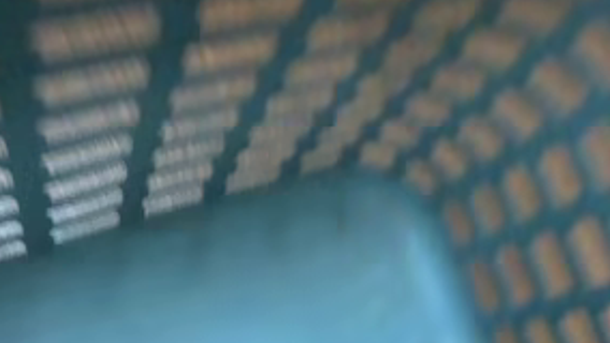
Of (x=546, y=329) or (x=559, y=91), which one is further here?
(x=546, y=329)

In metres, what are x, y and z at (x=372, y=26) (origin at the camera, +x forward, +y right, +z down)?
(0.209, 0.020, -0.042)

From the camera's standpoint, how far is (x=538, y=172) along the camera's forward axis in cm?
28.1

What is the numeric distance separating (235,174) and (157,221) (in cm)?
4.2

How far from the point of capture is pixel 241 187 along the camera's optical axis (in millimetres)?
307

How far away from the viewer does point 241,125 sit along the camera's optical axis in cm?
24.3

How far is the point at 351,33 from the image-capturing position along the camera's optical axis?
0.680 feet

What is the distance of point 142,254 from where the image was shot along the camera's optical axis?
0.30 meters

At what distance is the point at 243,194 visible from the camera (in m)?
0.32

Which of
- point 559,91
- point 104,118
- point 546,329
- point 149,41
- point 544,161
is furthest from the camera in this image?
point 546,329

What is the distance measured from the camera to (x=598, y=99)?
0.24 m

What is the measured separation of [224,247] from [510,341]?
0.14 metres

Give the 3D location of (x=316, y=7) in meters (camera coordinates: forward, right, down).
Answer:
(0.185, 0.003, -0.042)

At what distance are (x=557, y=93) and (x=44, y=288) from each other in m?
0.21

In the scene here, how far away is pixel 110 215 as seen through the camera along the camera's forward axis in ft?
0.92

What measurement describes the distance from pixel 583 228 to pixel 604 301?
1.20 inches

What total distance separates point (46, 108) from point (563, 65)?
17.1cm

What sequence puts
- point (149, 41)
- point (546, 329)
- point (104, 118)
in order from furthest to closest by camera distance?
point (546, 329), point (104, 118), point (149, 41)

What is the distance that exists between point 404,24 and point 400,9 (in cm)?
1.1

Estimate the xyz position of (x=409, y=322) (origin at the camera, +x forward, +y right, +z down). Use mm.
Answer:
(337, 52, 75)

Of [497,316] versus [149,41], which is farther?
[497,316]

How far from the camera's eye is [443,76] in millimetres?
269
